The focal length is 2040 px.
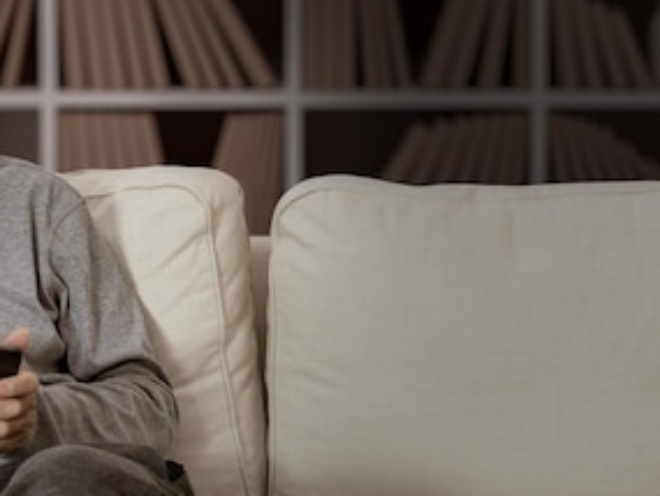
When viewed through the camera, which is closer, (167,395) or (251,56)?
(167,395)

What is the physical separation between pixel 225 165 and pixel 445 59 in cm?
52

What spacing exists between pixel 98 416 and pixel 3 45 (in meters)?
2.37

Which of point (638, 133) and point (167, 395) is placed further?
point (638, 133)

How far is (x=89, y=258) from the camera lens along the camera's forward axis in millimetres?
2277

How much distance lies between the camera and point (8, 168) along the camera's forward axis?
2330 millimetres

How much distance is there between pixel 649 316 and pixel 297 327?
41cm

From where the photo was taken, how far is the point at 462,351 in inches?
92.4

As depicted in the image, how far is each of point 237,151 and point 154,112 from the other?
23 centimetres

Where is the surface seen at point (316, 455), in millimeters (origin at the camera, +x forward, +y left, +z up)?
(2349, 16, -239)

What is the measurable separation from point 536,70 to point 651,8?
434 mm

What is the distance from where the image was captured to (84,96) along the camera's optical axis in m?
4.32

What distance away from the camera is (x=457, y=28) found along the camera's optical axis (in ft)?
14.3

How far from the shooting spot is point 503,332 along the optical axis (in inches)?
92.6

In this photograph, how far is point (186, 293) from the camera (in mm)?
2376

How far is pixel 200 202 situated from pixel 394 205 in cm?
23

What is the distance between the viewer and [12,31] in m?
4.34

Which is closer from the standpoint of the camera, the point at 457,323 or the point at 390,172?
the point at 457,323

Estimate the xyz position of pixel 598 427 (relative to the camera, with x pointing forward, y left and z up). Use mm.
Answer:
(2343, -308, -206)

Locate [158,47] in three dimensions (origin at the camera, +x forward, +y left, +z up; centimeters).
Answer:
(434, 36, 43)

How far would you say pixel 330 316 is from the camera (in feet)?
7.75
